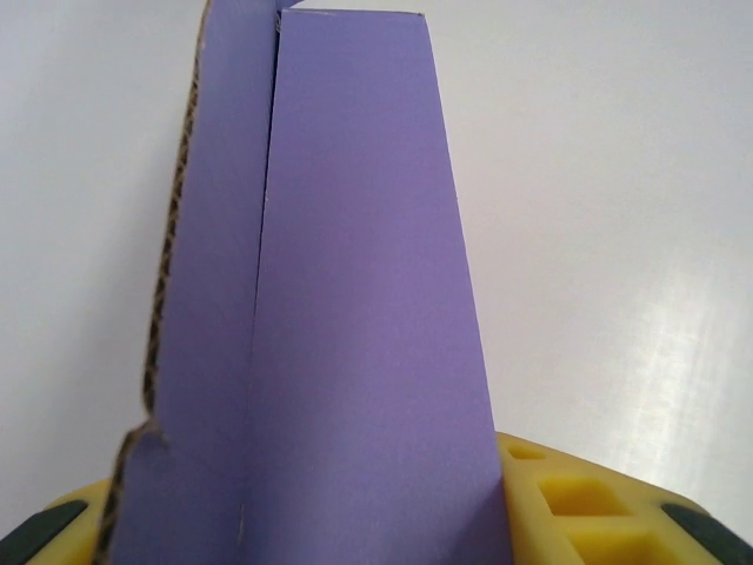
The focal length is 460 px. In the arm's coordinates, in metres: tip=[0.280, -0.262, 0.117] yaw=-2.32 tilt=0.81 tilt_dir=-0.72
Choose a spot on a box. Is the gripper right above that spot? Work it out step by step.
Box: at (353, 294)
Going straight down, the gripper lands at: (382, 453)
Error right in the image ≈ -0.003 m
Error up in the image ≈ 0.026 m
Image right, in the arm's axes = (cos(yaw), sin(yaw)) = (cos(-2.32), sin(-2.32)) = (-0.681, -0.732)
Image up, in the arm's axes = (-sin(yaw), cos(yaw)) = (0.732, -0.681)
Move = error right × image right + error up × image up = -0.003 × (-0.681, -0.732) + 0.026 × (0.732, -0.681) = (0.021, -0.016) m
New position = tip + move = (0.280, -0.262) + (0.021, -0.016) = (0.301, -0.278) m
Length of the move = √(0.021² + (-0.016)²) = 0.026 m
Lined up (within 0.02 m)? 0.026 ≥ 0.02, so no
